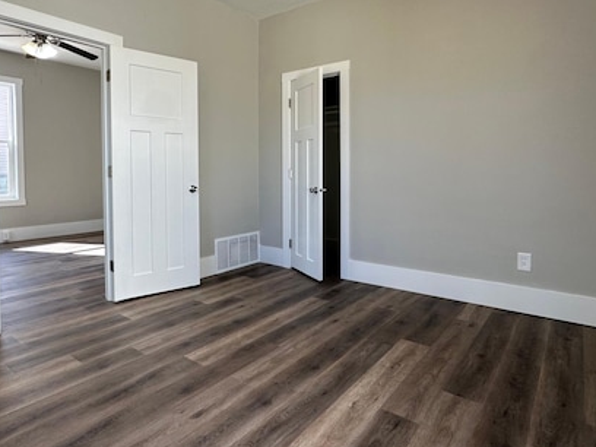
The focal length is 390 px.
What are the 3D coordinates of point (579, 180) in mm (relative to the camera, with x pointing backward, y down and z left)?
(-2594, -303, -1895)

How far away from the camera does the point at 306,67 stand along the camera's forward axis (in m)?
3.85

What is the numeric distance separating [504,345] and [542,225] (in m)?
0.94

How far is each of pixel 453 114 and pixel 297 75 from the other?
65.4 inches

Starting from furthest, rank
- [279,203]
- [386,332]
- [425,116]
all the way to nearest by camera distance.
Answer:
[279,203] > [425,116] > [386,332]

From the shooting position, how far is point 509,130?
2.80m

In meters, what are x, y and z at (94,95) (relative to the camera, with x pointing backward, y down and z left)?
(-6.29, -2.15, 3.39)

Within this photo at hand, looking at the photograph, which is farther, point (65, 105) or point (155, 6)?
point (65, 105)

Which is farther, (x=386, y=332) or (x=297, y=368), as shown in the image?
(x=386, y=332)

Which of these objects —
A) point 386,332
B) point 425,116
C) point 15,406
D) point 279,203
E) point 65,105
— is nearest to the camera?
point 15,406

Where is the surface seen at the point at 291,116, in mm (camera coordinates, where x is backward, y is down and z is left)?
(-3994, -1146, 69)

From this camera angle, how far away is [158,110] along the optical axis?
10.6 feet

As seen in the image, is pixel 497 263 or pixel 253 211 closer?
pixel 497 263

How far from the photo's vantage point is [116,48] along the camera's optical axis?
2.95m

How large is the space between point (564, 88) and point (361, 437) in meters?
2.53

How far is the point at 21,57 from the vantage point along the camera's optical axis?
5425 mm

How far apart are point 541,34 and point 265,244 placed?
320cm

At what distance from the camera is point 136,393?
195 centimetres

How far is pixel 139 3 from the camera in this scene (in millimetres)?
3102

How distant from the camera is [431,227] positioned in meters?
3.25

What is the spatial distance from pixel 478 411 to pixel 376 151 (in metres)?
2.25

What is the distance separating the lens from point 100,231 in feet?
21.6

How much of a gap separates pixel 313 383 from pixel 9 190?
5751 mm
